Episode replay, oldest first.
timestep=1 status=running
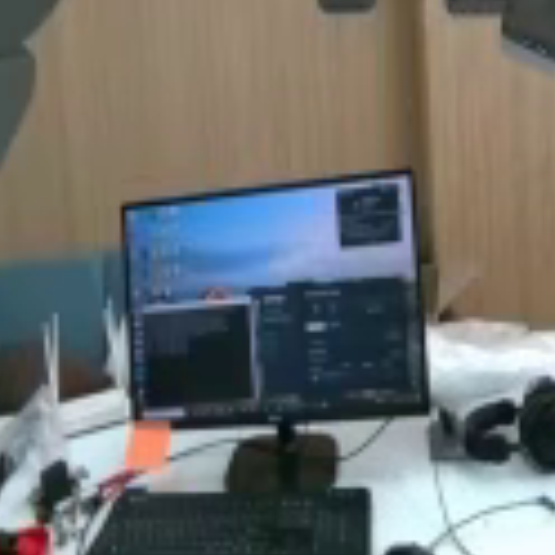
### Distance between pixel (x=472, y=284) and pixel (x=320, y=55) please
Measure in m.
1.00 m

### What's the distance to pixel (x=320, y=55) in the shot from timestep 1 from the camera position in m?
2.70 m

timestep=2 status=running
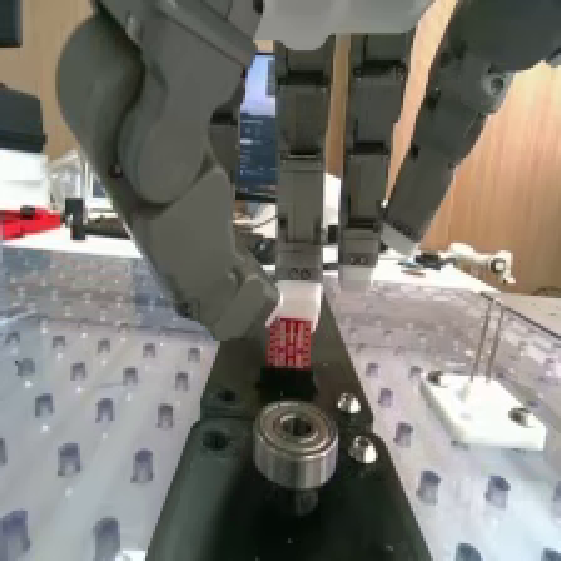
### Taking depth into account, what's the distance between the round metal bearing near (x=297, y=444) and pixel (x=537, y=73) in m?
3.28 m

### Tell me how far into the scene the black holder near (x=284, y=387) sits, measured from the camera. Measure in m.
0.15 m

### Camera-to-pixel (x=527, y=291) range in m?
2.78 m

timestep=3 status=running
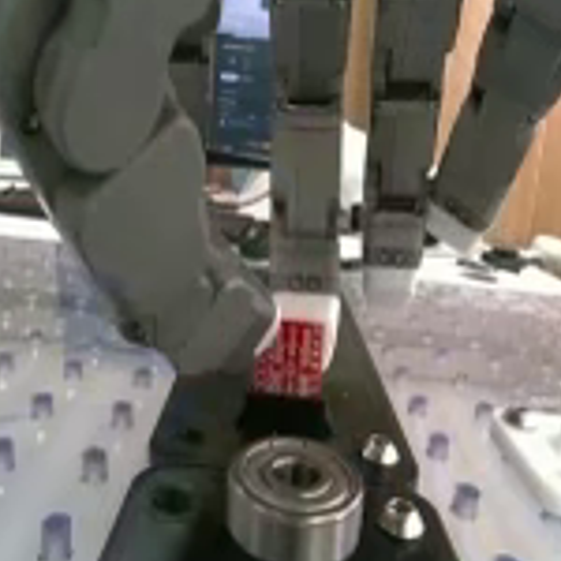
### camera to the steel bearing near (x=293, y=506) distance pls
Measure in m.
0.08 m

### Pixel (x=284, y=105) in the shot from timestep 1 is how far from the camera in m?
2.75 m

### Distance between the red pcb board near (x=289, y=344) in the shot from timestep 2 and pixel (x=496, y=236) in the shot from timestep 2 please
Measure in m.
3.05 m

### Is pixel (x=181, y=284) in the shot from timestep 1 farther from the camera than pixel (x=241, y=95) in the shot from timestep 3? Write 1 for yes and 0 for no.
1

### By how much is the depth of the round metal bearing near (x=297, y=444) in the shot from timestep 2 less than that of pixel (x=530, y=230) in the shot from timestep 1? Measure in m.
2.45 m

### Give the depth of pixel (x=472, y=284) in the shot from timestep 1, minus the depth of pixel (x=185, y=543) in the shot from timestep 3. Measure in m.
2.47 m

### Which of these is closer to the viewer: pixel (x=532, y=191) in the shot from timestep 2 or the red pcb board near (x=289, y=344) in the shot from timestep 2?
the red pcb board near (x=289, y=344) in the shot from timestep 2

